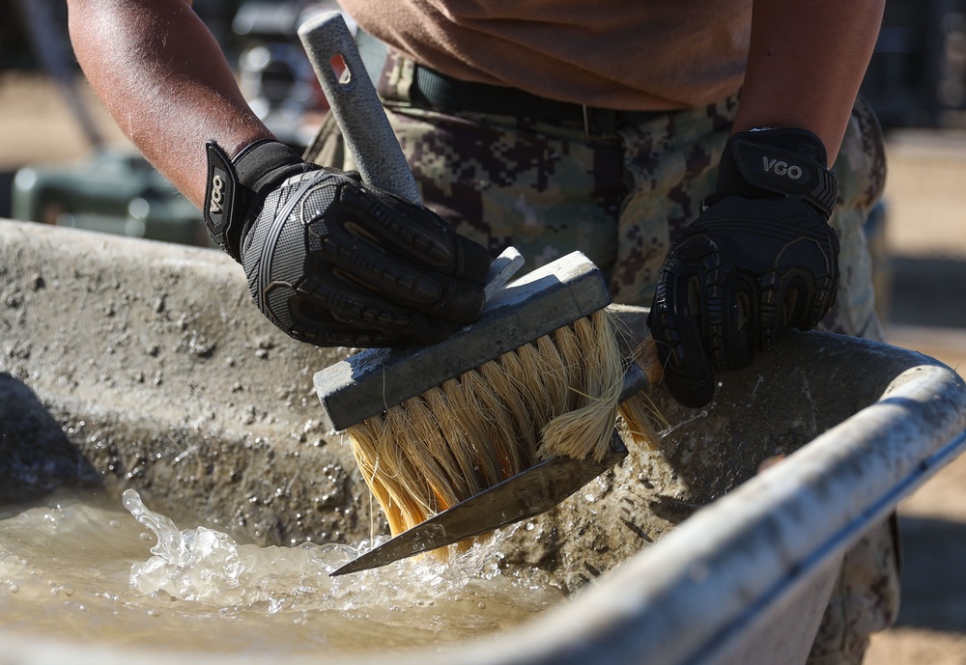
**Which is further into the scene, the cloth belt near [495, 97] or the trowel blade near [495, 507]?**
The cloth belt.

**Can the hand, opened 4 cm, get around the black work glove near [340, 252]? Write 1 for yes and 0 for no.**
0

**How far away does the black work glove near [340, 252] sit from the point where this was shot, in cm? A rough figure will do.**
About 90 cm.

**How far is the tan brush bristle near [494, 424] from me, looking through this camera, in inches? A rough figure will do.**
About 39 in.

